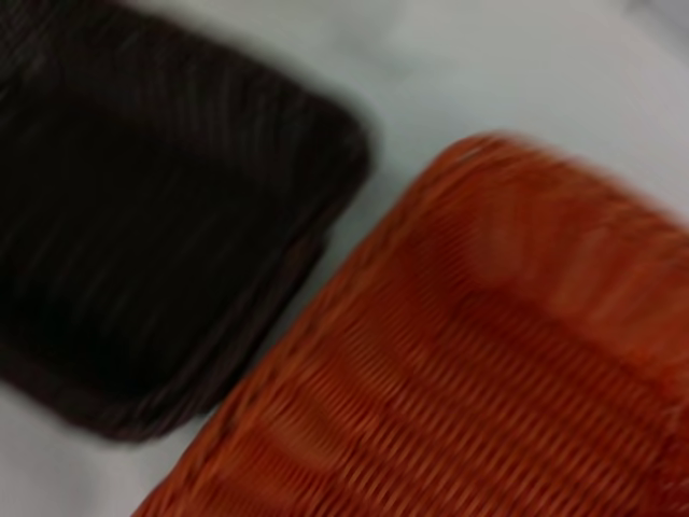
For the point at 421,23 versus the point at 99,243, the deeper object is the point at 421,23.
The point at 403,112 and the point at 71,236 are 226 mm apart.
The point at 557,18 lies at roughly 479 mm from the camera.
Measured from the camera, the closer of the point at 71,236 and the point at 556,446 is the point at 556,446.
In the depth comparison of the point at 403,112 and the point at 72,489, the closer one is the point at 72,489.
